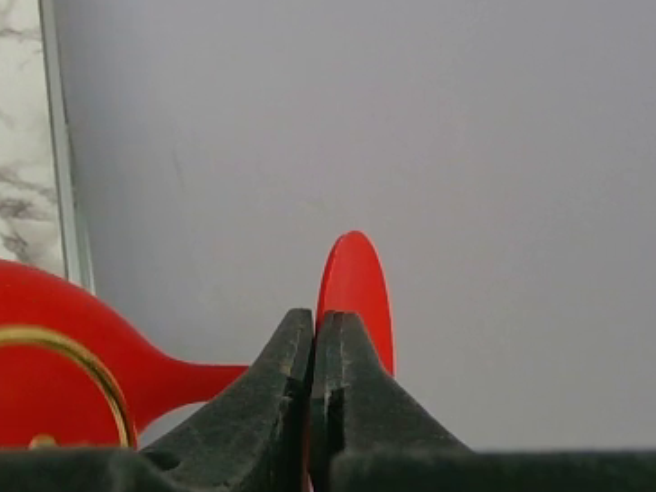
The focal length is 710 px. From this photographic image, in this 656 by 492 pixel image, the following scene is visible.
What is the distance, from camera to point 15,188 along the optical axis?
1.693 feet

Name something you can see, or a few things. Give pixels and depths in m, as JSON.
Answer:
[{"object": "gold curl", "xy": [4, 336], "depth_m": 0.177}]

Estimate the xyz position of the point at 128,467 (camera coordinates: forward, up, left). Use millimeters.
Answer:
(35, -11, 10)

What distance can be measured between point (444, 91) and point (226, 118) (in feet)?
0.575

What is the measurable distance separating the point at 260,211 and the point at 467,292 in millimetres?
165

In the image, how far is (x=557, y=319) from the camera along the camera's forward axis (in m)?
0.368

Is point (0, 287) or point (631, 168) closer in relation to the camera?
point (0, 287)

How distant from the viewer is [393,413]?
0.090 meters

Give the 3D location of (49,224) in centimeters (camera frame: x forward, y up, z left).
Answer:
(53.4, 1.6, 20.7)

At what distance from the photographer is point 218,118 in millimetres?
515

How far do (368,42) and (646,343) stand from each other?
0.779ft

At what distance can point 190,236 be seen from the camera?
534 mm

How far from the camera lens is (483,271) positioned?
393 millimetres

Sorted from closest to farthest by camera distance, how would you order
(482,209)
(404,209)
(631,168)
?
(631,168)
(482,209)
(404,209)

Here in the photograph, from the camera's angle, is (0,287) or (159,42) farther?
(159,42)

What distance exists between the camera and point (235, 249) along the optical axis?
508 mm

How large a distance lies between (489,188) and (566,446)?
14.3cm

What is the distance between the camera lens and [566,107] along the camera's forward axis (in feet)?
1.191
